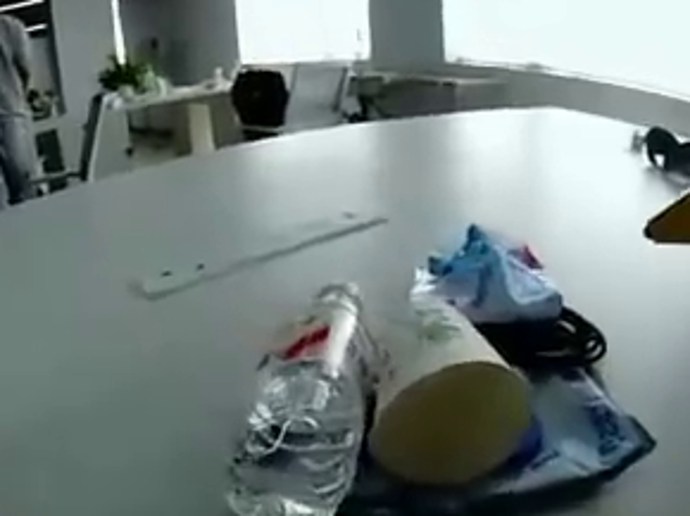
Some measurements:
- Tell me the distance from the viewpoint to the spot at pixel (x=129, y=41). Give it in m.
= 6.13
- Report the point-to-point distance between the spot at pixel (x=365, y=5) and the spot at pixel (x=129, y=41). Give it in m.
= 4.41
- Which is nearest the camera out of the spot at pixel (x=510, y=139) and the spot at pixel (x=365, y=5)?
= spot at pixel (x=510, y=139)
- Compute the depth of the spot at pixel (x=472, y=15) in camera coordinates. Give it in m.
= 2.66
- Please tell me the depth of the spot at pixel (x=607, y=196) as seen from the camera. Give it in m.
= 0.71
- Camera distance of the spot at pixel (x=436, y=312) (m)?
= 0.26
